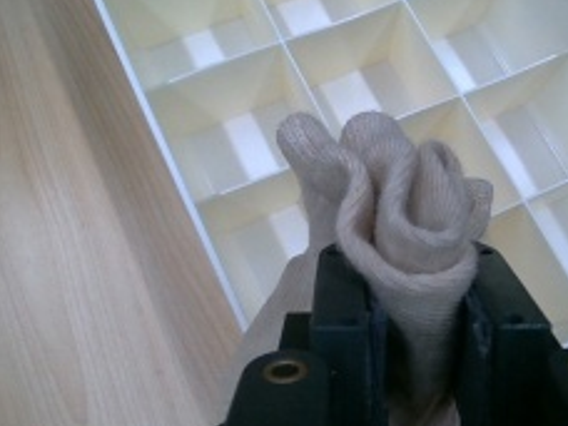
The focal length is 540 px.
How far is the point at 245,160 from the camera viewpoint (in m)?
0.29

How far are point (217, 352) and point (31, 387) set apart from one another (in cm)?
8.4

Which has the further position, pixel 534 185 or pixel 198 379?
pixel 534 185

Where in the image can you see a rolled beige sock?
[404,227]

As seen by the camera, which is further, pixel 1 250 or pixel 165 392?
pixel 1 250

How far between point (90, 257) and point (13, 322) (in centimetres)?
4.5

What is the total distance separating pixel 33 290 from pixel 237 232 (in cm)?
9.9

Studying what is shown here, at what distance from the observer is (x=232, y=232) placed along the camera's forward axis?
27.5cm

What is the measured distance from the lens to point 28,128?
30.1 cm

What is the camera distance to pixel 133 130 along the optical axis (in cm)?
29.8

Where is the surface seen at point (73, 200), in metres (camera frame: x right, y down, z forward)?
(-0.103, -0.006, 0.287)

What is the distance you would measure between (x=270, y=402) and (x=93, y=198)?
245mm

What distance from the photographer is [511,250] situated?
9.89 inches

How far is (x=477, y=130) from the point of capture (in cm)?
24.2

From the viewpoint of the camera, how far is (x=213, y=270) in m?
0.27

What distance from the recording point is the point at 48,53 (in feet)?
1.03

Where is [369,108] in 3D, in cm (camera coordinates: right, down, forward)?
(4.8, -5.7, 29.6)

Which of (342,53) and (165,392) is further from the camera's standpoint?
(342,53)
